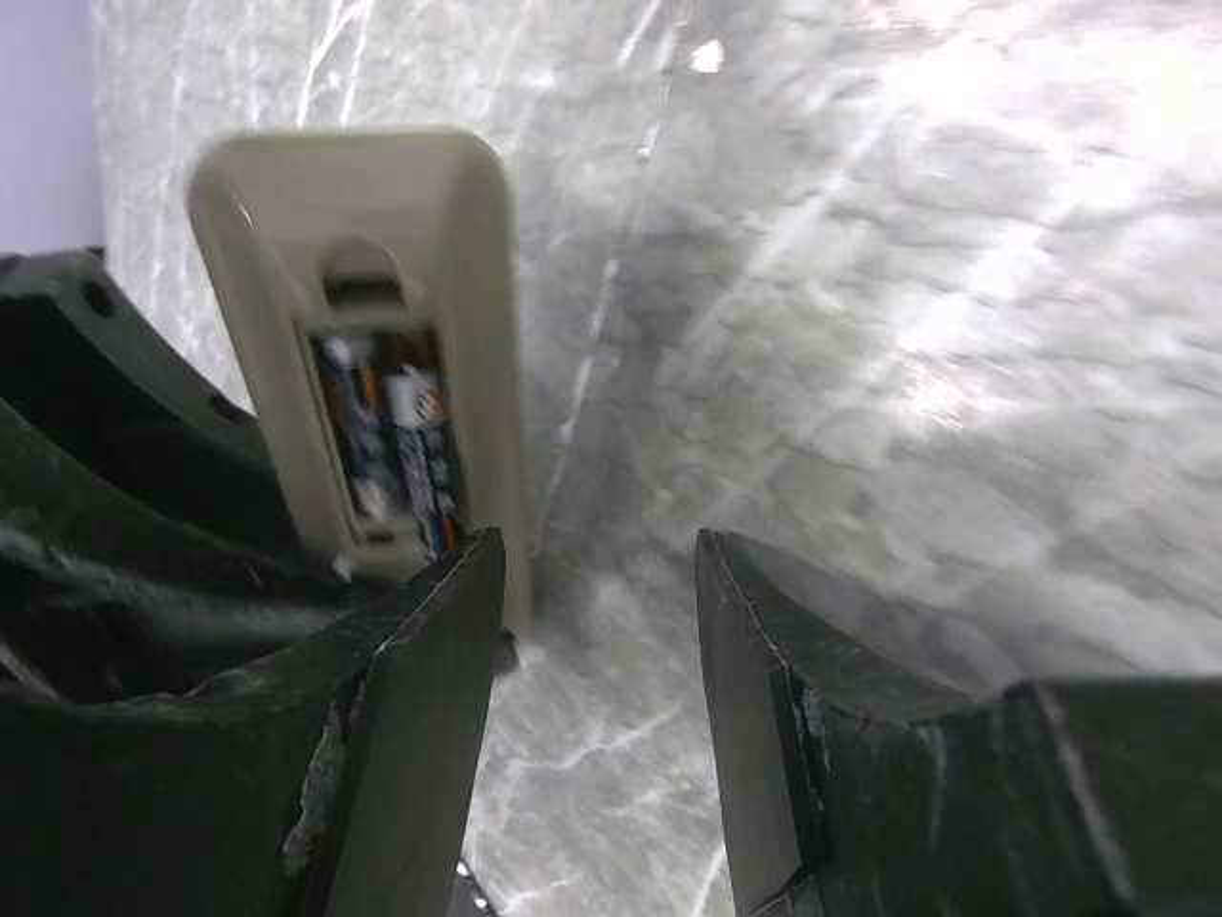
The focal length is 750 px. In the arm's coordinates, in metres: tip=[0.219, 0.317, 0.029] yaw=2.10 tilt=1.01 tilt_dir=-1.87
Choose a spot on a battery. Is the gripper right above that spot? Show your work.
Battery: pixel (384, 381)
Going straight down, the gripper lands at: (663, 529)
Offset right in the picture ≈ -0.014 m
Offset up in the picture ≈ 0.035 m
Picture right, in the arm's axes = (cos(yaw), sin(yaw)) = (cos(2.10), sin(2.10)) = (-0.505, 0.863)
Picture up, in the arm's axes = (-sin(yaw), cos(yaw)) = (-0.863, -0.505)
Move = offset right × picture right + offset up × picture up = -0.014 × (-0.505, 0.863) + 0.035 × (-0.863, -0.505) = (-0.023, -0.030) m
New position = tip + move = (0.219, 0.317) + (-0.023, -0.030) = (0.196, 0.287) m
Length of the move = √((-0.023)² + (-0.030)²) = 0.038 m
Lined up (within 0.02 m)? 0.038 ≥ 0.02, so no
